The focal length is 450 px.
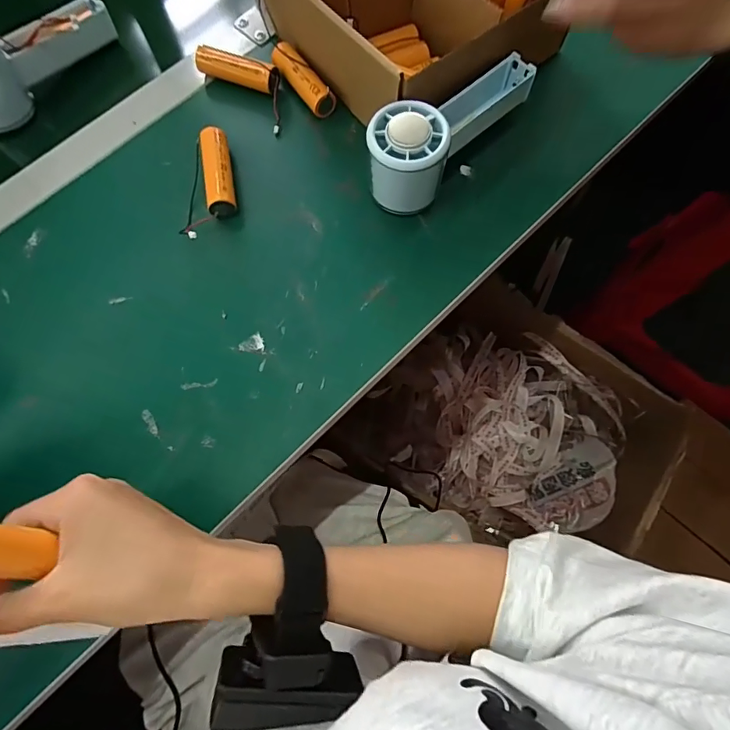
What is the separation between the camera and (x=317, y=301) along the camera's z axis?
0.34 metres

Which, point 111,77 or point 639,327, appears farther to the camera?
point 639,327

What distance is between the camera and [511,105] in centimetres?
36.3

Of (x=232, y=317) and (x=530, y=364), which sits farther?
(x=530, y=364)

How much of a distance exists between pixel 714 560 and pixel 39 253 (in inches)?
43.72

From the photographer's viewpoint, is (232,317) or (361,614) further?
(232,317)

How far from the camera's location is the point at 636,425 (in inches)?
29.22

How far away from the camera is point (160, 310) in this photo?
0.34 meters

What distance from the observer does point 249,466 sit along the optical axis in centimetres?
30.5

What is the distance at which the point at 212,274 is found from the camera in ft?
1.14

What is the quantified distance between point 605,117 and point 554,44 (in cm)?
8.2

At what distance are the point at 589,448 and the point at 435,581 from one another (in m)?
0.59

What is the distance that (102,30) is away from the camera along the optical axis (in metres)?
0.41

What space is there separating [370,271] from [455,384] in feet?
1.56

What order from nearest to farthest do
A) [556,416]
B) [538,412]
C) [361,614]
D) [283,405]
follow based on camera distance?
[361,614]
[283,405]
[556,416]
[538,412]

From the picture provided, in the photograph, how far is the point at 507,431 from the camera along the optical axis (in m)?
0.76

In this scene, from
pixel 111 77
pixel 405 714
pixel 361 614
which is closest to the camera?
pixel 405 714

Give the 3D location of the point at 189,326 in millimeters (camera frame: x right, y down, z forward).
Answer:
(-132, -29, 337)

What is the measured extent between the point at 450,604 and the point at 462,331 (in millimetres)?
722

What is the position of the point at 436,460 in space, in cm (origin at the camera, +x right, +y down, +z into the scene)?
(13.1, 17.6, 82.3)

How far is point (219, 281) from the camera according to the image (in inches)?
13.62

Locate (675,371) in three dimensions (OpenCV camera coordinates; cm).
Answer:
(62.5, 1.3, 90.3)

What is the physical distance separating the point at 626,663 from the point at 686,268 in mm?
910
